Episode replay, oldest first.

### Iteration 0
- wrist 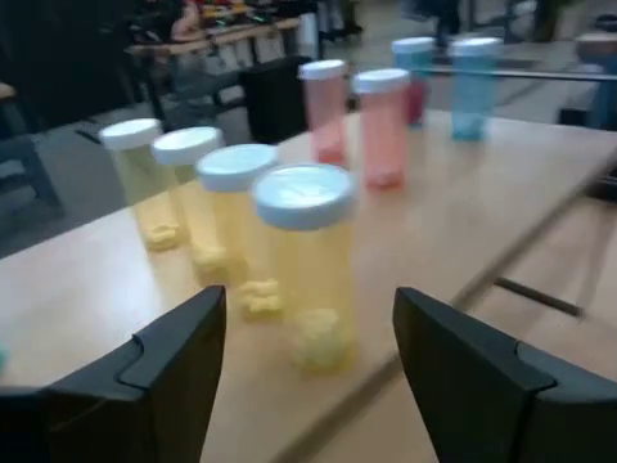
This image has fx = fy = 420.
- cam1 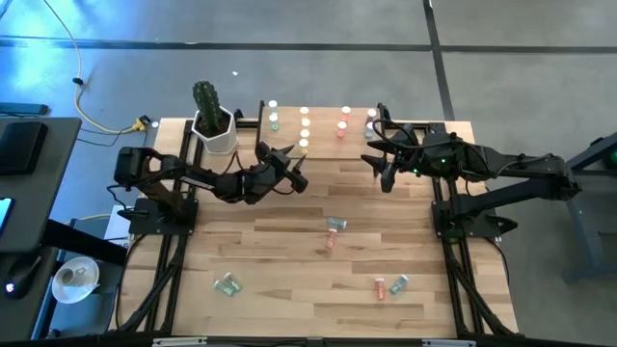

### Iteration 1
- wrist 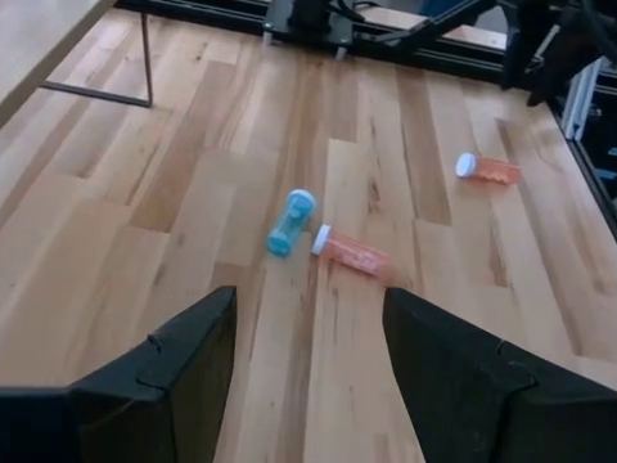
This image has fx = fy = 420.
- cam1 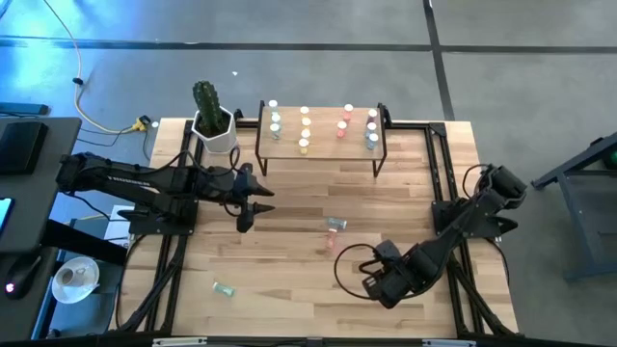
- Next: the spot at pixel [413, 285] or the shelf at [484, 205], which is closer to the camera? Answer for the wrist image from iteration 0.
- The spot at pixel [413, 285] is closer.
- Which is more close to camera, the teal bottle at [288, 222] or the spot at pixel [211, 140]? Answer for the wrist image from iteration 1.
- The teal bottle at [288, 222] is nearer.
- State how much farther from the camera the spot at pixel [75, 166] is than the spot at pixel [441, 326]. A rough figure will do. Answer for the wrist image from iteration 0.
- It's 312 cm deeper.
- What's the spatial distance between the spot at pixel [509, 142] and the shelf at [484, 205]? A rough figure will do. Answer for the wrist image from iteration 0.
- Approximately 9 cm.
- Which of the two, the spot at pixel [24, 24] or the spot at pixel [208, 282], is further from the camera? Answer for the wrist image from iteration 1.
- Farther: the spot at pixel [208, 282]
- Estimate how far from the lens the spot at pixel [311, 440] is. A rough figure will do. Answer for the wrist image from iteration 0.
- It's about 12 cm away.
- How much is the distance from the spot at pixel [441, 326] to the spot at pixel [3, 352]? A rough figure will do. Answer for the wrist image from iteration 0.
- Straight line: 16 cm.
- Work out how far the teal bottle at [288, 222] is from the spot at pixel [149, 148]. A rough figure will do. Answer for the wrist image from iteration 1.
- They're about 17 cm apart.
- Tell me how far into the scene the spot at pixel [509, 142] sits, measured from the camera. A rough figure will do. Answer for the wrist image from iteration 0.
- Roughly 28 cm.
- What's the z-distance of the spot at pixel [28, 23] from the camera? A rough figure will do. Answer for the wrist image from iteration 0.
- About 334 cm.
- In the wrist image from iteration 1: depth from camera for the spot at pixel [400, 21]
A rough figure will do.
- Estimated at 64 cm.
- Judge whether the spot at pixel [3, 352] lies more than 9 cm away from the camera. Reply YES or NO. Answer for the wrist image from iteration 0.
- YES.
